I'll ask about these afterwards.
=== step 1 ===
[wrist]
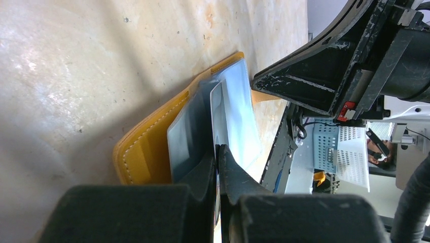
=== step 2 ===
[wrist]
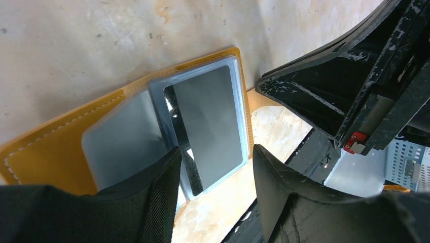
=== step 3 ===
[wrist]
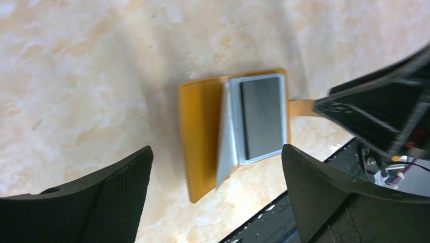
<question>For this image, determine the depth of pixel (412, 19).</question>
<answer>approximately 38.2 cm</answer>
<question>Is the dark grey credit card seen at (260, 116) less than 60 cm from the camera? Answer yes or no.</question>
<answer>yes</answer>
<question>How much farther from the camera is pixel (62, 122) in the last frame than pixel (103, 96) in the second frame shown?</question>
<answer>5.0 cm</answer>
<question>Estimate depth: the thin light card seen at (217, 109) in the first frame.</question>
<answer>approximately 14.7 cm</answer>
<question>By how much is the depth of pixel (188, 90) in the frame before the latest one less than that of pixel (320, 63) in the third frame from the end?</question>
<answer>4.9 cm</answer>
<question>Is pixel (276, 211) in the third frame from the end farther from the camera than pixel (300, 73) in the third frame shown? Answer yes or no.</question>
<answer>no</answer>
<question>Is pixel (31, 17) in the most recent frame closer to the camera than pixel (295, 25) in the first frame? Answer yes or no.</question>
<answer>yes</answer>
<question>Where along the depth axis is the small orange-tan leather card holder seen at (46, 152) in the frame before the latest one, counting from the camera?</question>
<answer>approximately 10.7 cm</answer>
